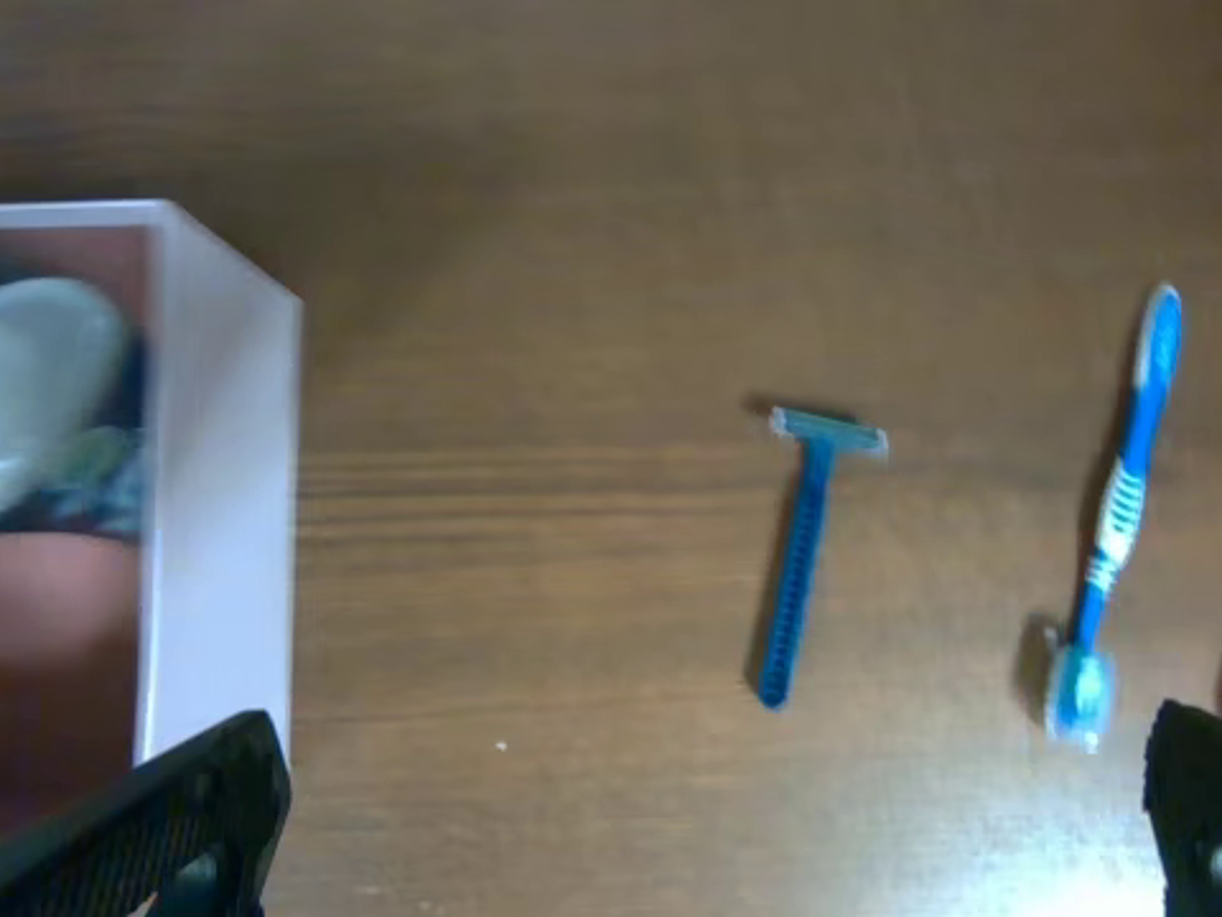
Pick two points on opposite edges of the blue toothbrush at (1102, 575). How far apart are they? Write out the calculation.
Physical span ≈ 19.3 cm
Edge pixels: (1072, 741), (1156, 288)
Span in the image = √((1156 - 1072)² + (741 - 288)²) = 461 px
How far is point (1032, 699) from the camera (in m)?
0.328
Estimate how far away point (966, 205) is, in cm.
35.8
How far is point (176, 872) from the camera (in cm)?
7.1
